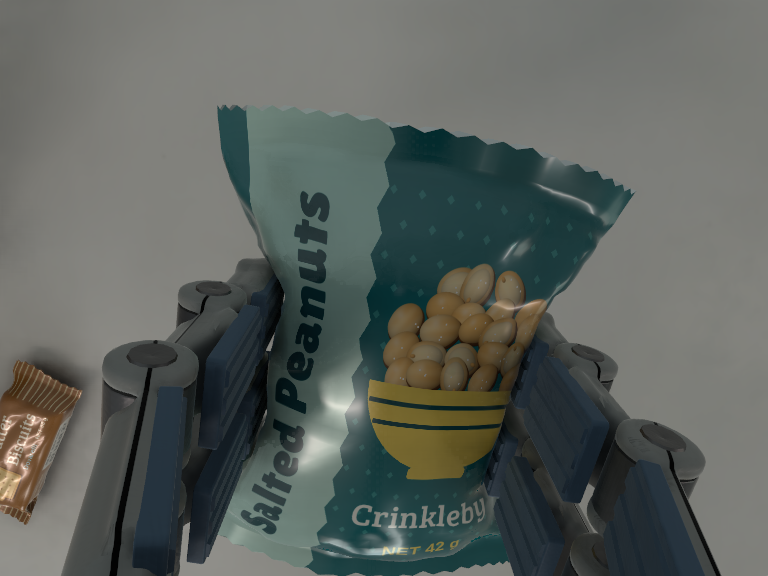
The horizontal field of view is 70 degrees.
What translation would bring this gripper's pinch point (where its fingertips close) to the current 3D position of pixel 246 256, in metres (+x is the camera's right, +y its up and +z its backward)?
(-0.093, 0.048, -0.221)

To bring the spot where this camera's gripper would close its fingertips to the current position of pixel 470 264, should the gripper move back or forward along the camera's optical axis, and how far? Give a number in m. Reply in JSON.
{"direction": "back", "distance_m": 0.024}

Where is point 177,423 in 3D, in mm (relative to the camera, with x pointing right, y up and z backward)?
(-29, -19, -77)

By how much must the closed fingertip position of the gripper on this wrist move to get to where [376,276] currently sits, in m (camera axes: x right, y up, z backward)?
(-0.002, 0.029, 0.025)

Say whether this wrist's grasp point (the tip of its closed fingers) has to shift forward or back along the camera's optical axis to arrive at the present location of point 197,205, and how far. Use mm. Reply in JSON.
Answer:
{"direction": "forward", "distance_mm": 212}

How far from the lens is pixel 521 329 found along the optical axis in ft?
0.43

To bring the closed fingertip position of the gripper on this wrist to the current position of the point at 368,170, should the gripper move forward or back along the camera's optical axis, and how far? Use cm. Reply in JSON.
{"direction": "back", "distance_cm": 1.8}

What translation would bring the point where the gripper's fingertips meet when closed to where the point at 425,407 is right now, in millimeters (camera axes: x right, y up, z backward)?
(10, -2, 16)

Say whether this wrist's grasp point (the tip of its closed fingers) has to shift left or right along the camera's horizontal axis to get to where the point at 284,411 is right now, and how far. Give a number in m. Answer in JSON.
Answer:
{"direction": "left", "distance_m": 0.025}

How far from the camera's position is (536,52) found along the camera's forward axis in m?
0.34

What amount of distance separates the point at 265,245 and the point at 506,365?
0.07 meters

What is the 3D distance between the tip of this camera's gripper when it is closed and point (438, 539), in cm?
4.7

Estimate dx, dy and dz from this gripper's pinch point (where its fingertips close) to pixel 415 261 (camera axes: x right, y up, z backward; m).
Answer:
(0.007, 0.033, 0.025)

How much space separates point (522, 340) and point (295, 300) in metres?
0.06

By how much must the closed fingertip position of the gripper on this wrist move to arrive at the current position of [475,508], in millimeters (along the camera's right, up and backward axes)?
(25, -35, -6)

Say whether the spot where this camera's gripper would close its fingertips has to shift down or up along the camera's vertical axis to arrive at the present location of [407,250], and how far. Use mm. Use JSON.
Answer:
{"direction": "up", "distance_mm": 35}

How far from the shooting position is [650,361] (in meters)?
0.40

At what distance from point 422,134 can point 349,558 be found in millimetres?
127

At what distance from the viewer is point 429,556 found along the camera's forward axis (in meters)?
0.16

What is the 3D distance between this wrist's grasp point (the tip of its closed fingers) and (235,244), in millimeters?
247
